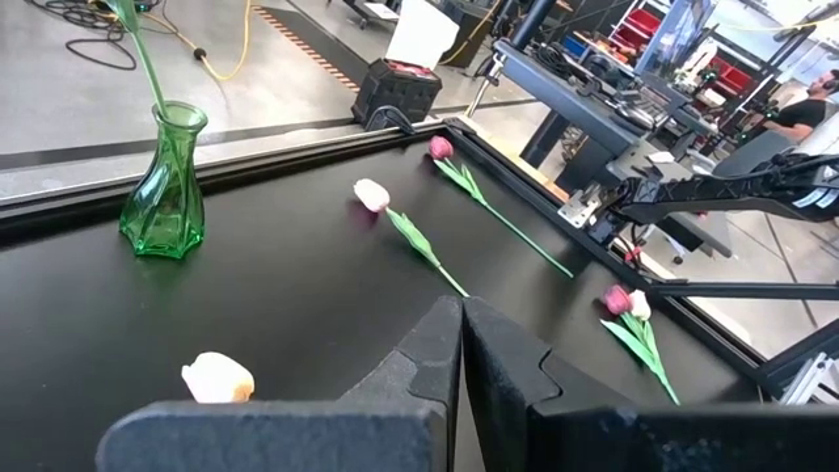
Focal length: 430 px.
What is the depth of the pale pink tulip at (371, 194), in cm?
57.7
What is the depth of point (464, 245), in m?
0.607
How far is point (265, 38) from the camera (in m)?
3.060
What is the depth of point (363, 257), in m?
0.494
